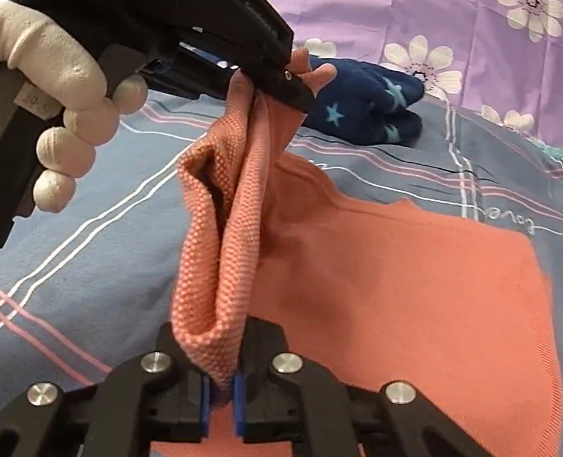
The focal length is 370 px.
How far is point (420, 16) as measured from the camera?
2.805 ft

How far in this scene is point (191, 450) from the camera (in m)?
0.144

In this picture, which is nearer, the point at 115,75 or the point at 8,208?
the point at 8,208

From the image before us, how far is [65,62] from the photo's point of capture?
0.099 metres

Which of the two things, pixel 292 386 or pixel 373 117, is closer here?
pixel 292 386

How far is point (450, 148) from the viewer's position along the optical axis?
0.527 metres

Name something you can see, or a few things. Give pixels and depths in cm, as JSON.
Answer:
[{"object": "coral cloth", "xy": [426, 273], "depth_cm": 26.4}]

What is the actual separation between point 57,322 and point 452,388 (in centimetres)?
25.1

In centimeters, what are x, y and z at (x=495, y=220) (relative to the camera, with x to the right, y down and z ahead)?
(22.4, -0.4, 33.3)

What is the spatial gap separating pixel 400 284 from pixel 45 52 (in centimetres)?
24.8

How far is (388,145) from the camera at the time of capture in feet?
1.453

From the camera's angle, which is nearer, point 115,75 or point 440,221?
point 115,75

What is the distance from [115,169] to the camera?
0.351m

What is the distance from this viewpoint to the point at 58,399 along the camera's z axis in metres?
0.061

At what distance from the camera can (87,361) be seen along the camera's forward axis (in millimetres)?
181

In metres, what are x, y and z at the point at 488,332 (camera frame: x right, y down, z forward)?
(0.149, 0.075, 0.222)

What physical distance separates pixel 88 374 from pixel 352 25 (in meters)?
1.033

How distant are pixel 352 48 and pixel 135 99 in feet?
3.069
